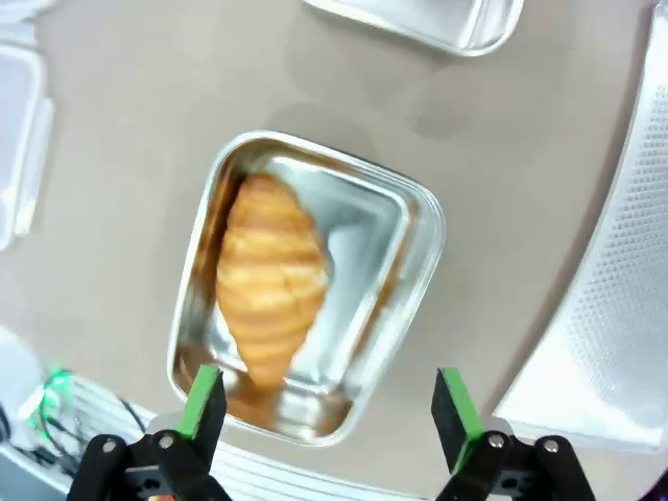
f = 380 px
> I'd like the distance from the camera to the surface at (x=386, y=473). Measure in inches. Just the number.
12.5
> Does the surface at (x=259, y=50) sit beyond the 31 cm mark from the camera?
no
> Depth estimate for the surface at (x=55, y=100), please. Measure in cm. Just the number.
22.3
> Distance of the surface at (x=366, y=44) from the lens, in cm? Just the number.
21.0
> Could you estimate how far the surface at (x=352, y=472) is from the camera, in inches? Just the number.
12.5
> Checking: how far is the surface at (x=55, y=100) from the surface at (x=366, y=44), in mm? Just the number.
244
